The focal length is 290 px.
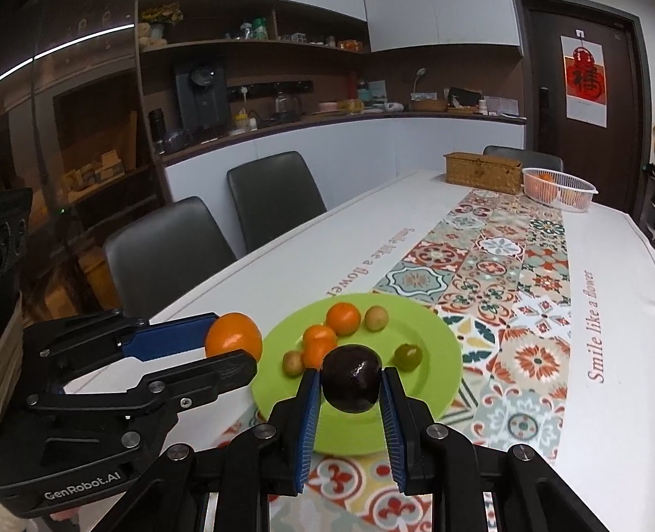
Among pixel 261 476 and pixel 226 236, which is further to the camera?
pixel 226 236

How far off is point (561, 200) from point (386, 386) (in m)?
0.863

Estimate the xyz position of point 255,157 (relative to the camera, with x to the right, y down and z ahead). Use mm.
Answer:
(-298, -447, 1116)

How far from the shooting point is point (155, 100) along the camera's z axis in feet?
3.466

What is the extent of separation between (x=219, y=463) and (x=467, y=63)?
7.630 feet

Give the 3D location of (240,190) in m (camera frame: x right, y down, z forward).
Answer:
(-0.324, -0.283, 1.031)

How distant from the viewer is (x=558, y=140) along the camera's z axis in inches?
59.27

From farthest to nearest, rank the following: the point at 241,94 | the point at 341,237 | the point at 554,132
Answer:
the point at 554,132
the point at 241,94
the point at 341,237

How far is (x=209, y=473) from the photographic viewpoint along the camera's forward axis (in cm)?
6.0

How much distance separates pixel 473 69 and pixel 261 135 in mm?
1582

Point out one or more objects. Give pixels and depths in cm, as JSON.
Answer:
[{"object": "dark purple-brown fruit", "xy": [351, 384], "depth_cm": 11.0}, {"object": "orange", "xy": [233, 334], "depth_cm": 13.5}]

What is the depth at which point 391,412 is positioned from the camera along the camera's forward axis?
8.6 centimetres

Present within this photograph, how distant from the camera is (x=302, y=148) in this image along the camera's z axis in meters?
1.294

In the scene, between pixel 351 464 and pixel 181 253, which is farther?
pixel 181 253

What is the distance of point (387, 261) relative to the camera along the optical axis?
49.7 cm

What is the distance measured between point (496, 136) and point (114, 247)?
1.984 meters

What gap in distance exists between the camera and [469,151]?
1633 mm

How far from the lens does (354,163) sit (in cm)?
160.7
